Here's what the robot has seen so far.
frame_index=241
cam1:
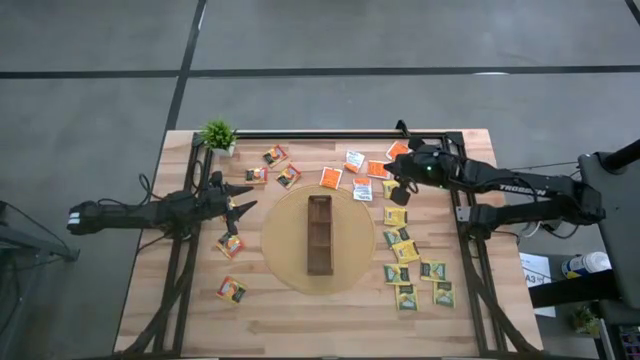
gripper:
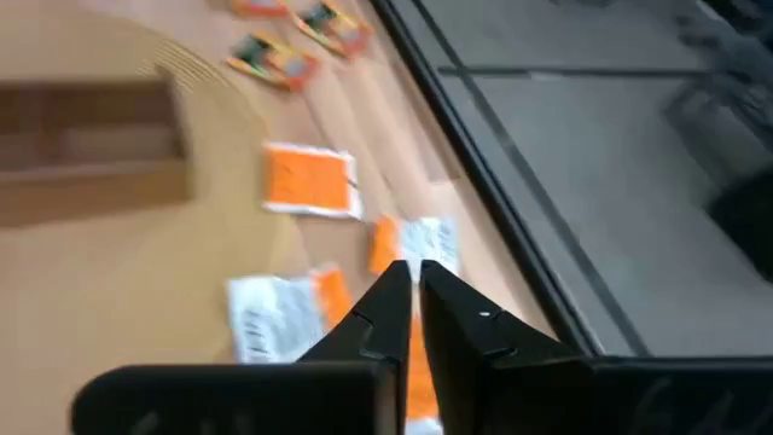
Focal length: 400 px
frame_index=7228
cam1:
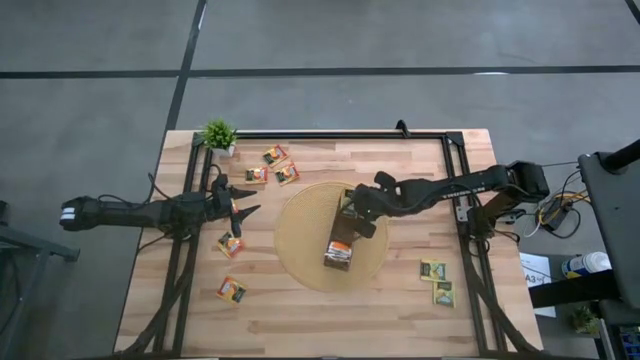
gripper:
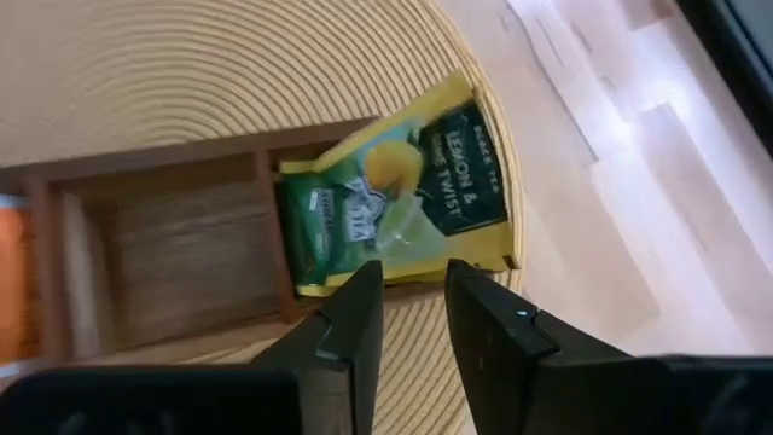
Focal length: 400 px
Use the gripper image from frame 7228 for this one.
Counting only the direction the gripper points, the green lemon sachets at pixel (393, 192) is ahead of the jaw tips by 6cm.
